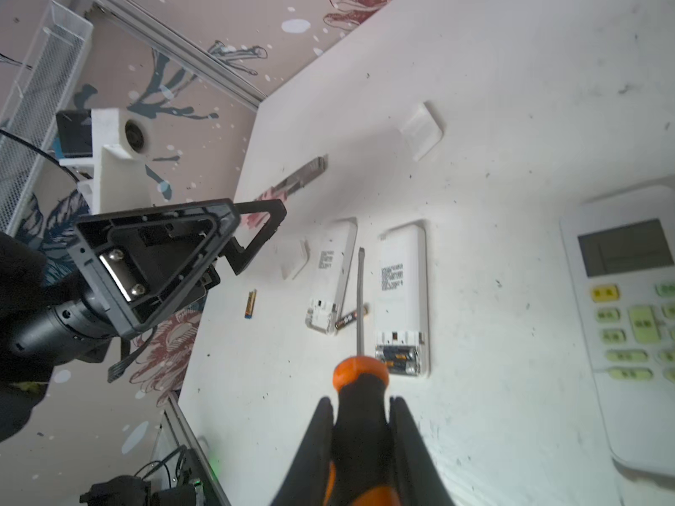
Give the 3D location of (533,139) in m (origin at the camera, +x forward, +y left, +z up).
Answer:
(0.210, -0.155, 0.084)

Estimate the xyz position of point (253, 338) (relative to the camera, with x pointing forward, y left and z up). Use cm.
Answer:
(47.9, 13.4, -13.0)

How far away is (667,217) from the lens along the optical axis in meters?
0.133

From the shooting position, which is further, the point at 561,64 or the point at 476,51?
the point at 476,51

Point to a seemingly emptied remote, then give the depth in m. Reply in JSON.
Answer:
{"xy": [331, 271], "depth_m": 0.337}

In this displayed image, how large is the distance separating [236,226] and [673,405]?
236 mm

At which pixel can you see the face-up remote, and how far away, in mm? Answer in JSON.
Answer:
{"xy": [642, 315], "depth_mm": 132}

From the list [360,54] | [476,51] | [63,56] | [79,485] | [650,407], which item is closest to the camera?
[650,407]

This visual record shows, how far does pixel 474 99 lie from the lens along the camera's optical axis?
259 mm

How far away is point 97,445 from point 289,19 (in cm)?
90.4

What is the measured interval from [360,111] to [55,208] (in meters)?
0.617

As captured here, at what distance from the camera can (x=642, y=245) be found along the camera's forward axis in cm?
13.8

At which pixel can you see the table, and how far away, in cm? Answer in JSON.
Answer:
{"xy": [506, 175], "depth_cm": 21.9}

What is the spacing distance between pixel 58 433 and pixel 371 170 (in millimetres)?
779

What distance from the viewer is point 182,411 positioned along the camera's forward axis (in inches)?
25.38

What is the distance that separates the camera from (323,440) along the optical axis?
0.073m

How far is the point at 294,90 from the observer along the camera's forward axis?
1.982ft

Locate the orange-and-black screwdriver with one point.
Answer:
[358, 302]

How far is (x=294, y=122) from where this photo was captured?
1.837 feet

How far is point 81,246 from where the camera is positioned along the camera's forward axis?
177 mm

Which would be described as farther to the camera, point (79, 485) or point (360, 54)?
point (79, 485)
